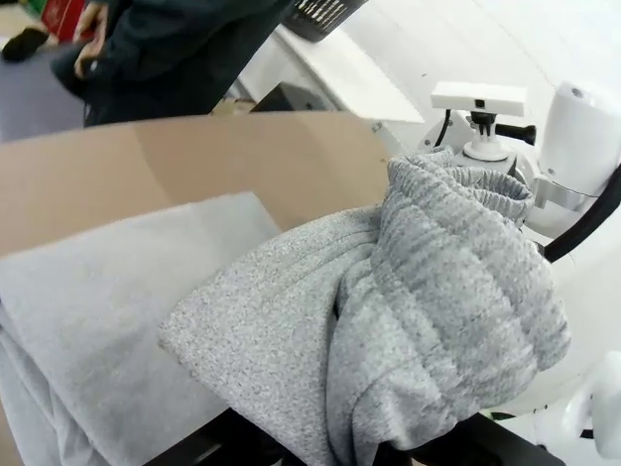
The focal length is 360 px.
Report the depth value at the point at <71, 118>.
It's 1.211 metres away.
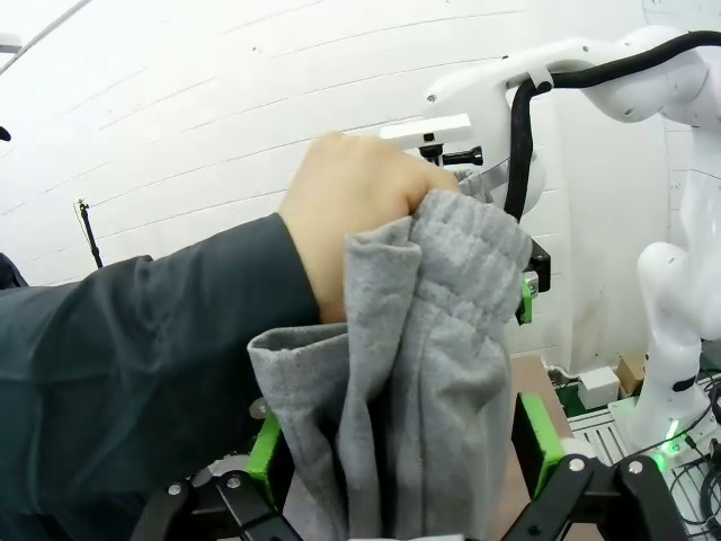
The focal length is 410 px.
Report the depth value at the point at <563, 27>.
It's 1.317 metres away.
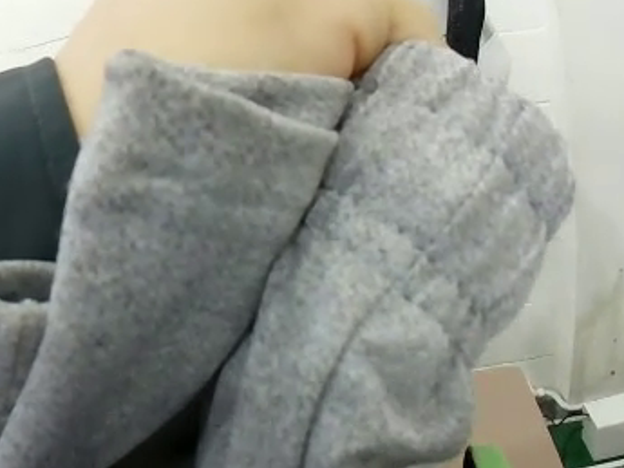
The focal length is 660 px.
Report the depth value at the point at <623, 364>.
It's 1.829 metres away.
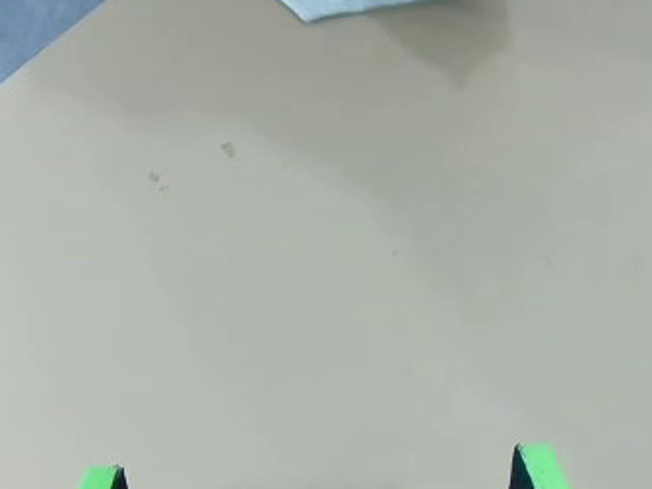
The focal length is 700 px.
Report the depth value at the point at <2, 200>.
It's 0.497 metres away.
